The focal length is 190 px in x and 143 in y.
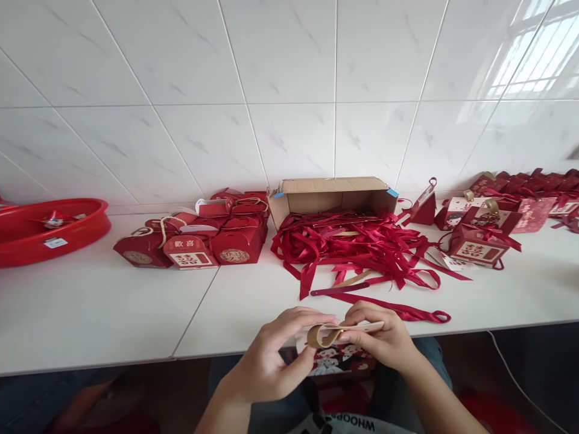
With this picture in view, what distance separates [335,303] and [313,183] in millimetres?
390

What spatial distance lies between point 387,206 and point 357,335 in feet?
1.455

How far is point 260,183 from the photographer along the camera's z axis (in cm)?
76.2

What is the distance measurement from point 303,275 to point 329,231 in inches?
6.62

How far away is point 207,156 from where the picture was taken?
0.703 meters

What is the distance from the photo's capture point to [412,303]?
0.351 metres

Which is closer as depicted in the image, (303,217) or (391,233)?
(391,233)

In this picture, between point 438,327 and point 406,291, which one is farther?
point 406,291

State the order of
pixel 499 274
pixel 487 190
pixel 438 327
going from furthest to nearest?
1. pixel 487 190
2. pixel 499 274
3. pixel 438 327

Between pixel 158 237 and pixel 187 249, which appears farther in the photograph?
pixel 158 237

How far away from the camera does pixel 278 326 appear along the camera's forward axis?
0.705 feet

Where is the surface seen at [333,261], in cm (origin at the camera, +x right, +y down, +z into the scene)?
(11.6, 15.4, 48.6)

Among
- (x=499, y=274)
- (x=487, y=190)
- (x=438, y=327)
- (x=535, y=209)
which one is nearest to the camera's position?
(x=438, y=327)

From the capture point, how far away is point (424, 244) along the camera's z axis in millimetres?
498

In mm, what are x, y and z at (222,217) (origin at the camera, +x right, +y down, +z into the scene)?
(-196, 3, 630)

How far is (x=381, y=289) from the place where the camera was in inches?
15.34

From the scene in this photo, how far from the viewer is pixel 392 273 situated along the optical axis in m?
0.409

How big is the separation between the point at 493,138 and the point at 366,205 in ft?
1.792

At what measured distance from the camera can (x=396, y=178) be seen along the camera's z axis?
682 millimetres

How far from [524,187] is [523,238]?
0.905ft

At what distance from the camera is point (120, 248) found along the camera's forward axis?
552 millimetres

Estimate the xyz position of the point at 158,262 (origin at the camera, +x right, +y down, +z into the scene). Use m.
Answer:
(-0.327, 0.155, 0.560)

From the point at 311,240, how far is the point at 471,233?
1.301ft
